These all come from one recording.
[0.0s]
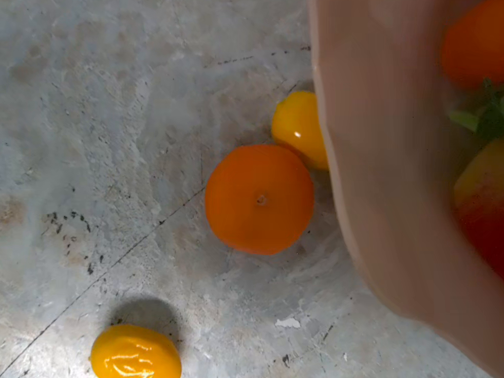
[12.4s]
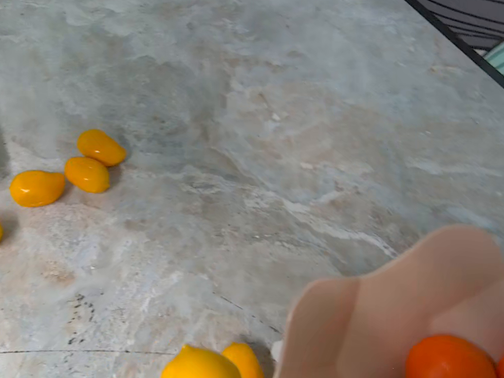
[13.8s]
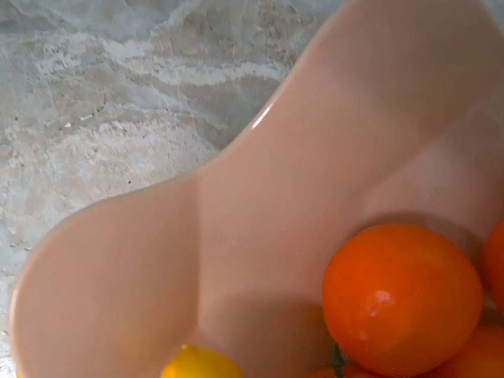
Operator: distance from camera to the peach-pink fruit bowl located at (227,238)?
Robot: Approx. 9.5 cm.
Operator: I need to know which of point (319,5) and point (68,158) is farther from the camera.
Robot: Point (319,5).
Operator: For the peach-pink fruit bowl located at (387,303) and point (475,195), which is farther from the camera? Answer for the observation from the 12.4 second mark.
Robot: Point (475,195).
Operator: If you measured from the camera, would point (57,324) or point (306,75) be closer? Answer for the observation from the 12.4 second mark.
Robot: Point (57,324).
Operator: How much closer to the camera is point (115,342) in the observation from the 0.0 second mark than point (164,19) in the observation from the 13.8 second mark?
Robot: 2.4 cm.
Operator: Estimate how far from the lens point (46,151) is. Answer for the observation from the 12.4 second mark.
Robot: Approx. 27.8 cm.
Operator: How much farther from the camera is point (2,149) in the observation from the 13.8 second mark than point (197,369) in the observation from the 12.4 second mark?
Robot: 5.5 cm.
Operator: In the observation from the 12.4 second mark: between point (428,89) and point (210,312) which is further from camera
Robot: Point (428,89).
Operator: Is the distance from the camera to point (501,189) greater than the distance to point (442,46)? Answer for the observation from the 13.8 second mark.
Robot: Yes.
